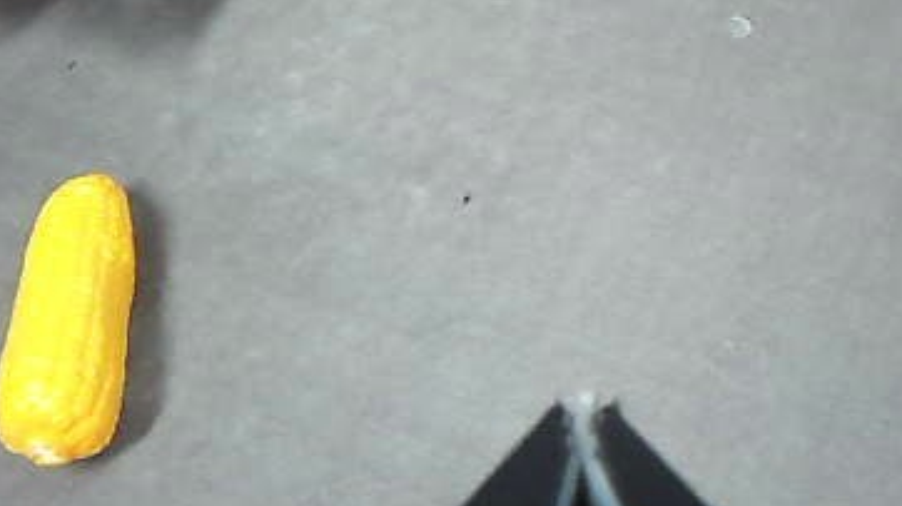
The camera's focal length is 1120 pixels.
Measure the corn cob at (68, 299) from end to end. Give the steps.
Physical size ≈ 12.3 cm
Edge pixels: (50, 465), (82, 178)
Size in the image = √((82 - 50)² + (465 - 178)²) = 289 px
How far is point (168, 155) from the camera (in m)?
0.534
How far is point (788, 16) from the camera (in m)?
0.608
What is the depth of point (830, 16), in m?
0.610
